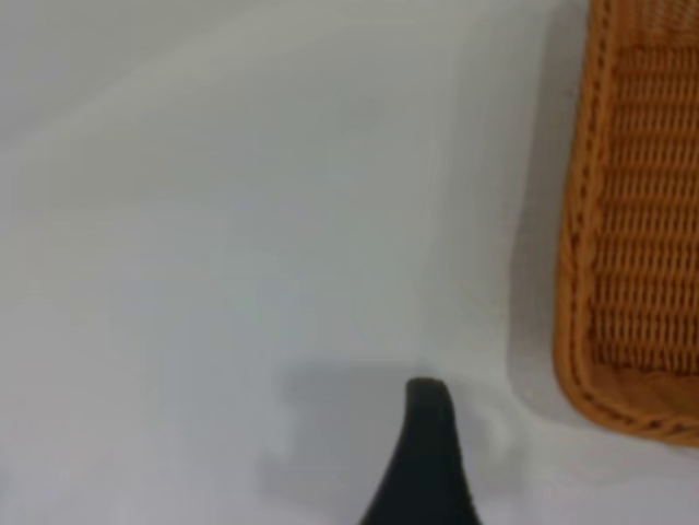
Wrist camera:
- From the viewpoint of this shot, is the surface at 166,249 under 70 centimetres away?
A) Yes
B) No
- A) Yes
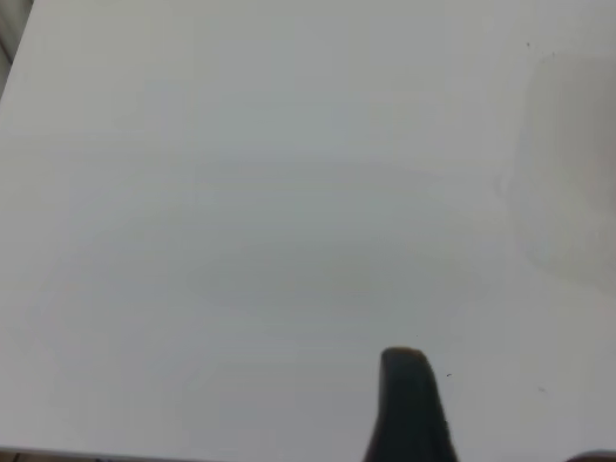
- From the viewpoint of this shot, is the surface at 194,373 under 27 centimetres away?
A) No
B) Yes
- A) No
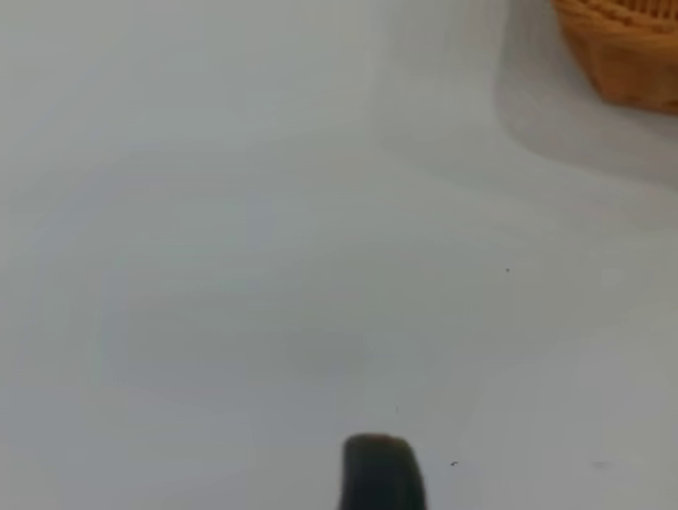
- From the viewpoint of this shot, is the surface at 138,486 under 30 centimetres away?
A) Yes
B) No
- B) No
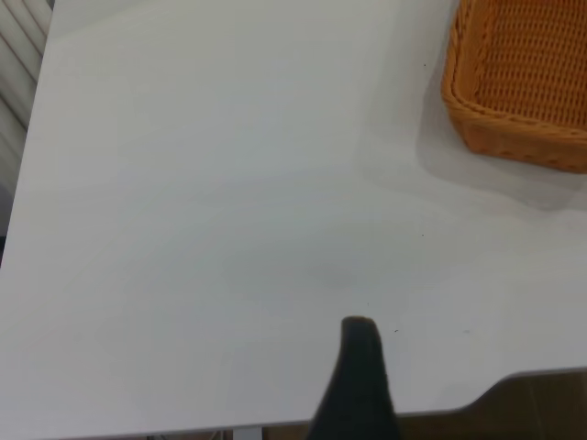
- From the viewpoint of this shot, is the surface at 362,335 under 20 centimetres away?
A) No
B) Yes
- B) Yes
